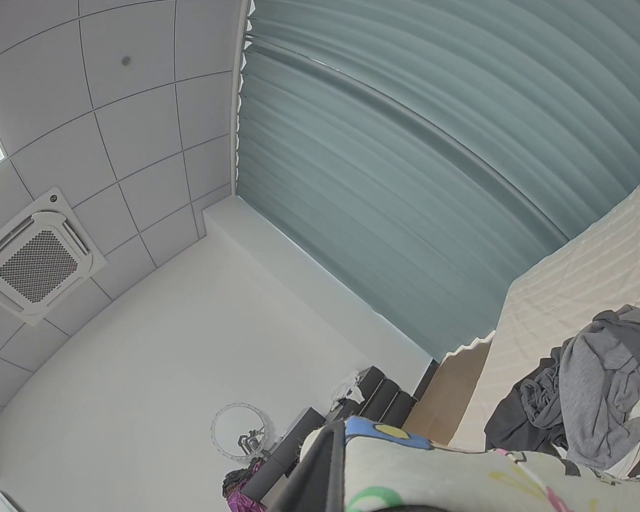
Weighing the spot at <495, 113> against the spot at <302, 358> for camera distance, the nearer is the spot at <495, 113>.
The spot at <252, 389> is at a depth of 2.08 metres.
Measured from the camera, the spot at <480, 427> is 0.58 metres away.
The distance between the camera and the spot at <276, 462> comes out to 1.48 metres.
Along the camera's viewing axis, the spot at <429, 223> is 1.57 metres out.
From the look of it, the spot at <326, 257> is 2.50 metres from the camera.
